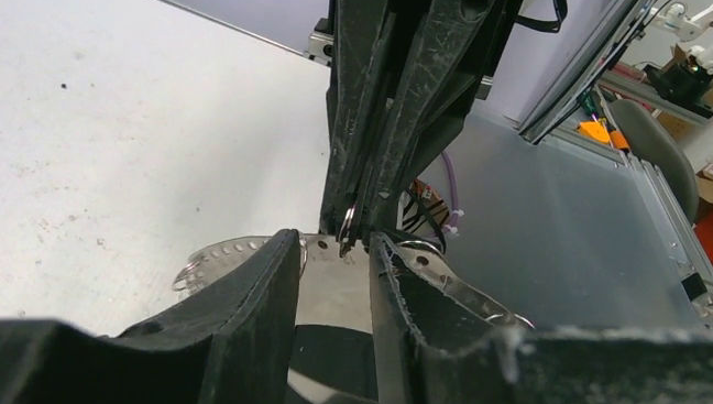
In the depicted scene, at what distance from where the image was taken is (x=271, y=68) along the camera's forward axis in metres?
0.64

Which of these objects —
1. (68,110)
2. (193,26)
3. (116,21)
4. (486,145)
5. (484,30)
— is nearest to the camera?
(484,30)

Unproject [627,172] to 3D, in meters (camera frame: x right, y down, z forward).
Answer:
(0.470, -0.052, 0.825)

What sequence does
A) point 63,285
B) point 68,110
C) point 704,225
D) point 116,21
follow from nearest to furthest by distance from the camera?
point 63,285, point 68,110, point 116,21, point 704,225

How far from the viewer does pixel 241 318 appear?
8.0 centimetres

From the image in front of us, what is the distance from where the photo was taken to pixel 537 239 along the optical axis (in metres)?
0.61

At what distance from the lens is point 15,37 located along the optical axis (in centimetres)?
50.8

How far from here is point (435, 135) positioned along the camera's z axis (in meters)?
0.19

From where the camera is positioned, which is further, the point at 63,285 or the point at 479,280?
the point at 479,280

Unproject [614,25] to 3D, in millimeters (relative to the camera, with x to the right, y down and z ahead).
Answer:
(351, -239, 639)

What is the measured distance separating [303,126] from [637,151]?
28.51 inches

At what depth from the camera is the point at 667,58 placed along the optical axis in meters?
1.34

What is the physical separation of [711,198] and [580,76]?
5.439 feet

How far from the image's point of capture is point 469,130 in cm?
72.6

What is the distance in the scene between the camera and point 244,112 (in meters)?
0.56

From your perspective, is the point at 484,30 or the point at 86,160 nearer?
the point at 484,30

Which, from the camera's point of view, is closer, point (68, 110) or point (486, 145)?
point (68, 110)

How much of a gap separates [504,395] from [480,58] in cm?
16.1

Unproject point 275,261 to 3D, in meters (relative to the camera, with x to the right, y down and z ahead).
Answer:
(-0.019, 0.014, 0.113)

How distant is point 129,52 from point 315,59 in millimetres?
259

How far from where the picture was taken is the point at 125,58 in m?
0.55

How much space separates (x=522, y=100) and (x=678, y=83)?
28.00 inches

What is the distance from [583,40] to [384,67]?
63.5 cm
